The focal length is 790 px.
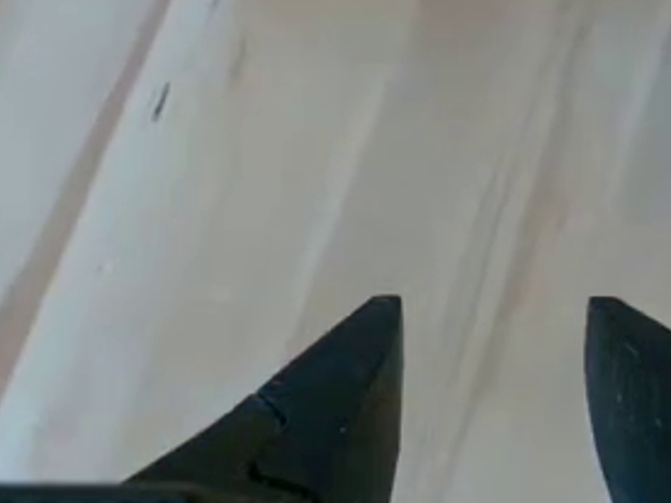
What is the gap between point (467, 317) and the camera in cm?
27.7

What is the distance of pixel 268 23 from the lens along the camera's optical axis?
295 millimetres

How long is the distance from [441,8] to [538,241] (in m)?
0.09

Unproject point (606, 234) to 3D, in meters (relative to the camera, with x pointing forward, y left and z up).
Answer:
(0.273, -0.097, 0.006)

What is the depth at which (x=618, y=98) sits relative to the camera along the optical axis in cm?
27.6

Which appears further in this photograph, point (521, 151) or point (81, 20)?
point (81, 20)

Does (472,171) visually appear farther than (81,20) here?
No

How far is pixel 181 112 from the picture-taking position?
0.30 metres

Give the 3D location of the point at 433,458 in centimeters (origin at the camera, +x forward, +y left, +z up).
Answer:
(27.5, -3.5, -7.1)

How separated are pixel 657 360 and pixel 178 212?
232mm

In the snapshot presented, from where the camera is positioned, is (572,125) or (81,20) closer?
(572,125)

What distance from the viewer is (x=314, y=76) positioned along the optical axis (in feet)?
0.95

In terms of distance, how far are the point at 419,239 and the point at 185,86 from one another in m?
0.10

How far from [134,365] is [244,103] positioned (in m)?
0.10

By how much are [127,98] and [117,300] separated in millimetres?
74

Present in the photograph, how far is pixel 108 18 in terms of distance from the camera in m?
0.30

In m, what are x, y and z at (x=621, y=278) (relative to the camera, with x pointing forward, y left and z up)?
(0.271, -0.102, -0.010)

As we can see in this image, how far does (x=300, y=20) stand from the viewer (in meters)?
0.29

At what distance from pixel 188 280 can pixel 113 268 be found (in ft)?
0.09

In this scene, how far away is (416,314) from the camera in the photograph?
0.28 m

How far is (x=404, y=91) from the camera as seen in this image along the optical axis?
28.6 centimetres
